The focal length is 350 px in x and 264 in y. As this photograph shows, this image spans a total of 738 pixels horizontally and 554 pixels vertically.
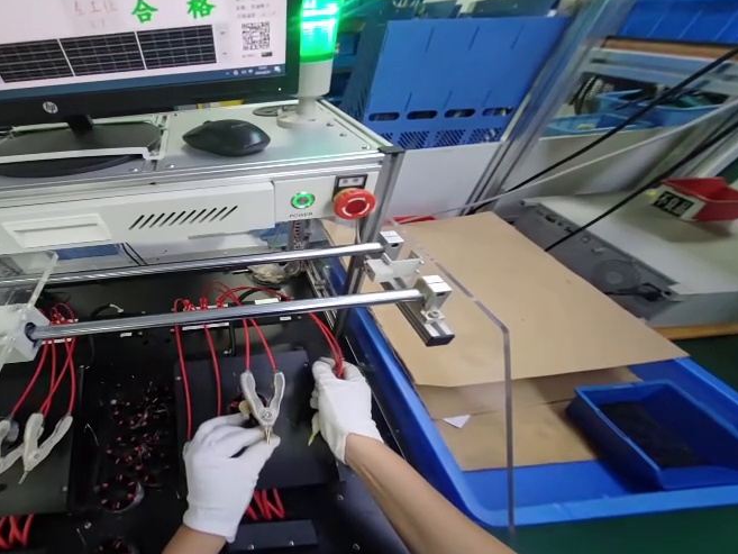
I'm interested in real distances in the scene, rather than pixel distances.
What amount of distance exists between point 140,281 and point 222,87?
0.563 m

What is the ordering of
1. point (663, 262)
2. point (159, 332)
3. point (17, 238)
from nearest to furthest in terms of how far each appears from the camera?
point (17, 238)
point (159, 332)
point (663, 262)

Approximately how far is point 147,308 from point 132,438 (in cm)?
34.9

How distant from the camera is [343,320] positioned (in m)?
0.617

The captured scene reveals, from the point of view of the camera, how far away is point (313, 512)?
409mm

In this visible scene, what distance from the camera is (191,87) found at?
12.72 inches

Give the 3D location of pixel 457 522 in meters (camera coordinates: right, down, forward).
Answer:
(0.065, 0.260, 0.320)

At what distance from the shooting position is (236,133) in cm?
32.6

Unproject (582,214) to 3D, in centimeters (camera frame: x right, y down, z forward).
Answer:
(41.9, -17.3, 96.7)

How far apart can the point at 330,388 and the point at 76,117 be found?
1.649 ft

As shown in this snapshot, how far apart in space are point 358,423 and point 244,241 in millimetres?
707

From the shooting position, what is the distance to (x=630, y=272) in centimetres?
83.1

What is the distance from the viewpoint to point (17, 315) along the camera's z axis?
21.6 cm

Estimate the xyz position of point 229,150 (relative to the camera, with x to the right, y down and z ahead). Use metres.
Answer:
(-0.135, -0.170, 0.334)

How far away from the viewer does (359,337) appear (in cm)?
61.0

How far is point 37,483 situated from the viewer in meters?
0.310

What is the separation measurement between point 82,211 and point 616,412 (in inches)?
29.14

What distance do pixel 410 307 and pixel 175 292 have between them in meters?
0.542

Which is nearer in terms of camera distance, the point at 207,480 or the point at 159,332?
the point at 207,480

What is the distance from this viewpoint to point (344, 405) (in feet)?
1.210

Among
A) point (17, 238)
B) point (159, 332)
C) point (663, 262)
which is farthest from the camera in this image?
point (663, 262)
